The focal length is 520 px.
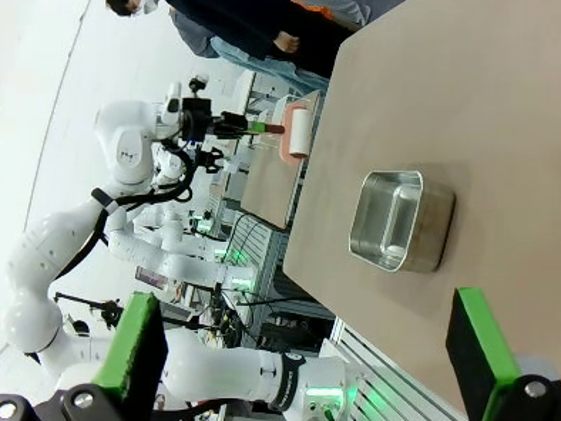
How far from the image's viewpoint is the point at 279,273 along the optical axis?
222.2 centimetres

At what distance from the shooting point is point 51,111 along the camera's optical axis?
147.13 inches

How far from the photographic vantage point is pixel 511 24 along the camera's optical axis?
0.556 m

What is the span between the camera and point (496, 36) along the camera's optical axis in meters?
0.587

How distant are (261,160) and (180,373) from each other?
191.4 centimetres

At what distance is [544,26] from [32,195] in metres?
3.984

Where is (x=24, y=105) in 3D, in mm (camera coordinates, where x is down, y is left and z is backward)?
(-782, 2016, -3672)

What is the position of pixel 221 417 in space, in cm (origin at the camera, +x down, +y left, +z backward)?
(89.0, 26.0, -210.0)

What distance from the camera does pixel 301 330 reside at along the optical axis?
2.588m

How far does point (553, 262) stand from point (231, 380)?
725 mm

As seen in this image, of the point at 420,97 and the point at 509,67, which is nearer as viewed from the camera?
the point at 509,67

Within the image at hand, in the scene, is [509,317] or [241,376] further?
[241,376]

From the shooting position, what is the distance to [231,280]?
2165 mm

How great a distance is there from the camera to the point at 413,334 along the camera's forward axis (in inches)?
24.60

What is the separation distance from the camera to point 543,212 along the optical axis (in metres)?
0.453

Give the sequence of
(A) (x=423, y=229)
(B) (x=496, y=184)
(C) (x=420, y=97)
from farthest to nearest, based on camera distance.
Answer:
(C) (x=420, y=97) → (A) (x=423, y=229) → (B) (x=496, y=184)

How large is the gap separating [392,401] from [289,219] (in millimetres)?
1229

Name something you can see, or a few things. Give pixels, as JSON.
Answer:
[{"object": "steel pan", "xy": [400, 224]}]
